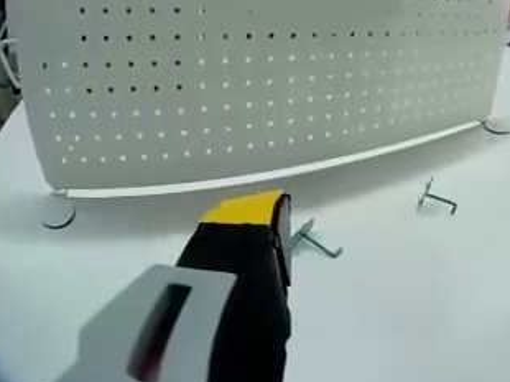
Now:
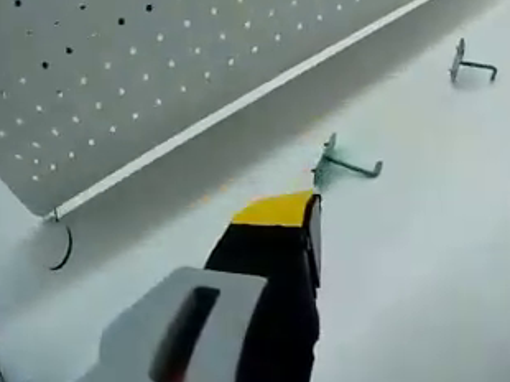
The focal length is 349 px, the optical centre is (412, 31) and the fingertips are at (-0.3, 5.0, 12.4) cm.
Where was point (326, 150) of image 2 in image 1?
[303, 229]
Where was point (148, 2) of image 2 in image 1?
[180, 83]
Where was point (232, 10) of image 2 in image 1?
[241, 112]
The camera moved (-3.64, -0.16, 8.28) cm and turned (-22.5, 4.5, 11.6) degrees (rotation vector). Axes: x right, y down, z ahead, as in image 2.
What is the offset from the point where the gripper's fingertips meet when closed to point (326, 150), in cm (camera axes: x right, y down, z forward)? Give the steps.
Same point in image 1: (303, 229)
Lens distortion: too large to triangulate
Depth ≈ 23.9 cm
Right of the camera ≈ -6.3 cm
Down from the camera ≈ 8.7 cm
Offset = (right, down, depth) - fingertips = (-6.3, 8.7, 23.9) - (-0.3, 5.0, 12.4) = (-6.0, 3.7, 11.5) cm
Between the fingers? no
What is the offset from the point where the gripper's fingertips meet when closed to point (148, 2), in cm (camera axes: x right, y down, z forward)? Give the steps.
Same point in image 1: (180, 83)
Lens distortion: too large to triangulate
Depth ≈ 20.6 cm
Right of the camera ≈ -19.8 cm
Down from the camera ≈ -2.1 cm
Offset = (right, down, depth) - fingertips = (-19.8, -2.1, 20.6) - (-0.3, 5.0, 12.4) = (-19.5, -7.1, 8.2) cm
Between the fingers? no
